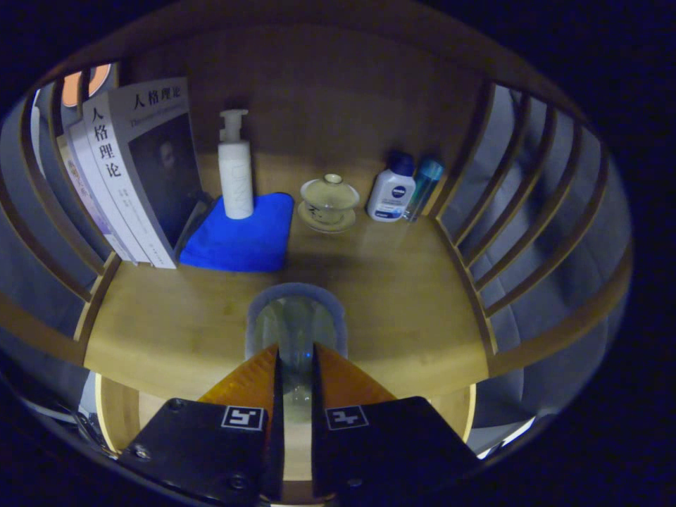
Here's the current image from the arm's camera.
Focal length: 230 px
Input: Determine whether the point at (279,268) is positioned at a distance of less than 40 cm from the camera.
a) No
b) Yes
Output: b
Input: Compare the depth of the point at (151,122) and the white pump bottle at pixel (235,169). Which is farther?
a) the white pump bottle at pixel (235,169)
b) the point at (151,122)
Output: a
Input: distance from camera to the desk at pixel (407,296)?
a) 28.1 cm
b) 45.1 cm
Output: a
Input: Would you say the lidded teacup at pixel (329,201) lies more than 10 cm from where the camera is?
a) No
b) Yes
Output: b
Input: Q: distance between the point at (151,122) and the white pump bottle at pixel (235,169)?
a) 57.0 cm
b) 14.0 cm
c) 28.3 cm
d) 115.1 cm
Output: b
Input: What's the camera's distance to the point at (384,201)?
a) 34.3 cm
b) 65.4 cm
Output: a
